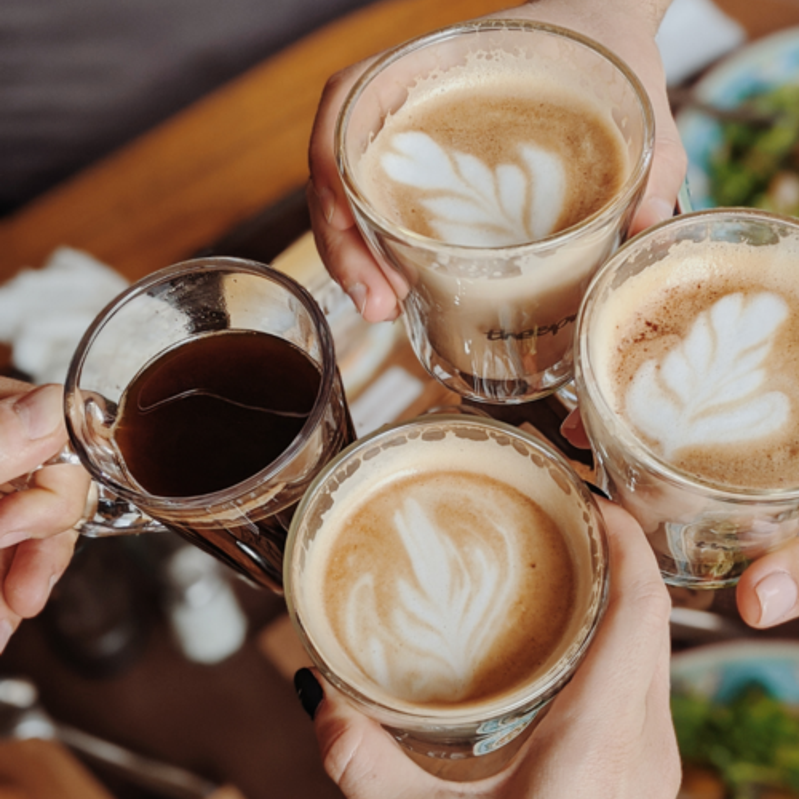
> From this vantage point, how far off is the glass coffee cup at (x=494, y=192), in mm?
The distance from the camera to the glass coffee cup at (x=494, y=192) is 363 millimeters.
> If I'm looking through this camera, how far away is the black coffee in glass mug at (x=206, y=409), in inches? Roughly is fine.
In this image, the depth of the black coffee in glass mug at (x=206, y=409) is roughly 15 inches.
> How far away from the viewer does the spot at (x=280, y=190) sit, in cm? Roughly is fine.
The distance between the lens and the spot at (x=280, y=190) is 54 centimeters.
